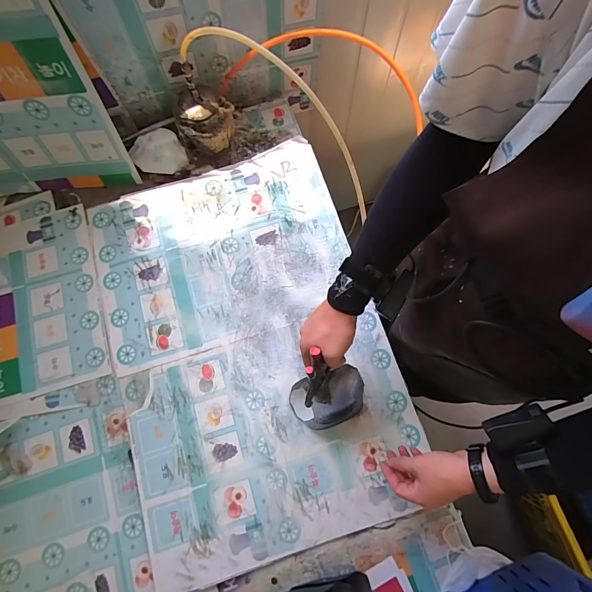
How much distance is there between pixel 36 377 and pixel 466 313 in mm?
791

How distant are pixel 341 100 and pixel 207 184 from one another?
0.470 metres

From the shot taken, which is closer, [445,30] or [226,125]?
[445,30]

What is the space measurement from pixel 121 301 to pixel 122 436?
26.7 centimetres

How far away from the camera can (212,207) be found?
0.763 metres

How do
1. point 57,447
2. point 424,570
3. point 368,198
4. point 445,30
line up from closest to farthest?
point 445,30 < point 424,570 < point 57,447 < point 368,198

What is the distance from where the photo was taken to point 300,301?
0.707m

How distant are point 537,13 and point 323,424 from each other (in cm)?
59.0

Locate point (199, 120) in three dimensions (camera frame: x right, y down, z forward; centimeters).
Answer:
(-19.7, -35.7, 69.0)

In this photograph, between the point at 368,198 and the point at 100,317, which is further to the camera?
the point at 368,198

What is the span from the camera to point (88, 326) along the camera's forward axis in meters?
0.707

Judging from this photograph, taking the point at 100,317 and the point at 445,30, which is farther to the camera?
the point at 100,317

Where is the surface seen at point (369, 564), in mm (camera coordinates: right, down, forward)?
(129, 472, 596)

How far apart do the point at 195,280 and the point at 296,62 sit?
21.90 inches

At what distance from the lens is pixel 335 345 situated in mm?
462

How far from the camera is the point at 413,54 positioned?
1.090 m

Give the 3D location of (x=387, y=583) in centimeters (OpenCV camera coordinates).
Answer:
(16.1, 50.2, 59.3)

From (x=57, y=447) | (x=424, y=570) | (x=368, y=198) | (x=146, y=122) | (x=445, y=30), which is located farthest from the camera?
(x=368, y=198)

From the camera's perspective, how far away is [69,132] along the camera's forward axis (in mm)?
671

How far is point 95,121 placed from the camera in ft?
2.172

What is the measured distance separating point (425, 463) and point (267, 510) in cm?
31.2

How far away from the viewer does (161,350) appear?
68.8 cm

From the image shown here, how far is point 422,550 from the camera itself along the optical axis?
23.76 inches
